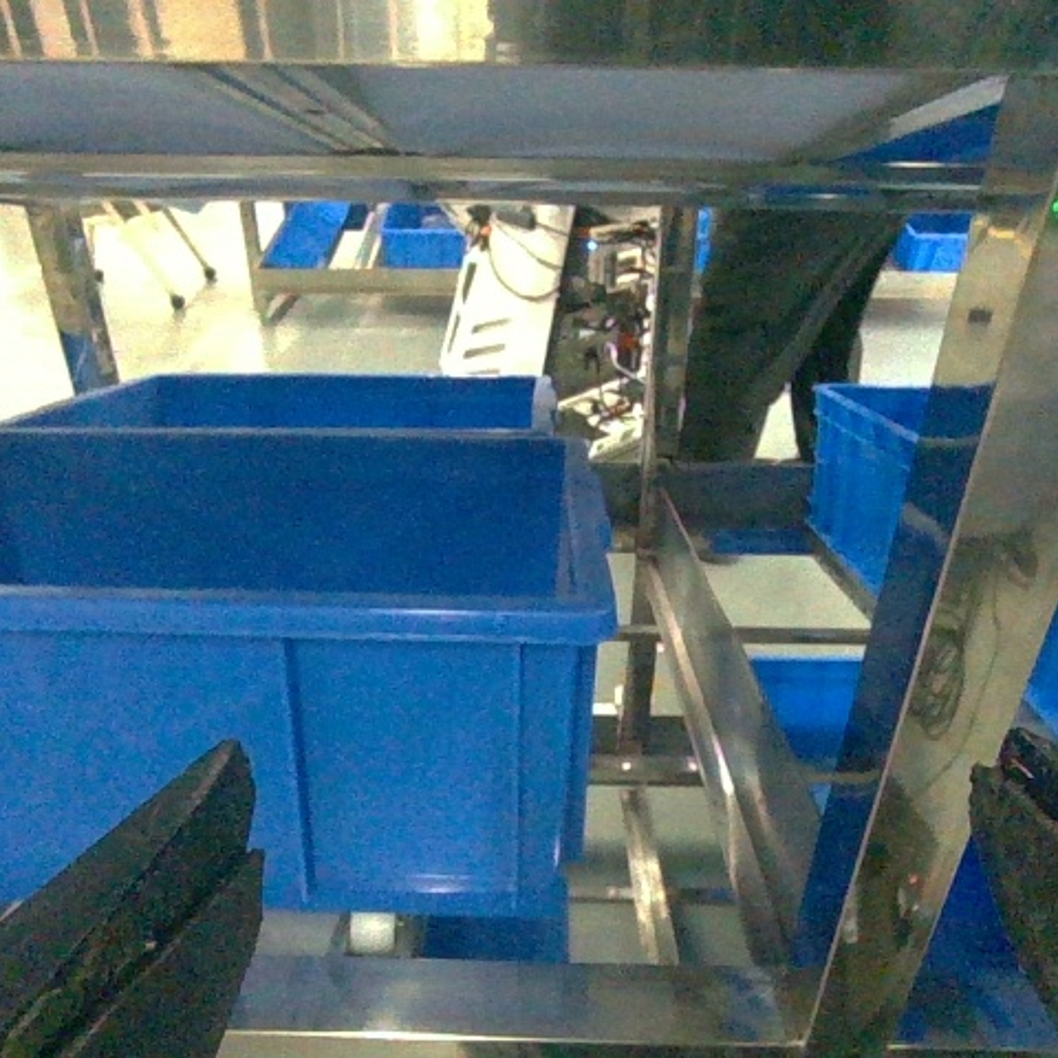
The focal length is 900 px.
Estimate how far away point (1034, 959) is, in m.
0.094
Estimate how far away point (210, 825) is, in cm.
8.8
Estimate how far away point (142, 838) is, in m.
0.081
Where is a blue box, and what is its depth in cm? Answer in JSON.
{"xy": [166, 402], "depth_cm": 101.5}
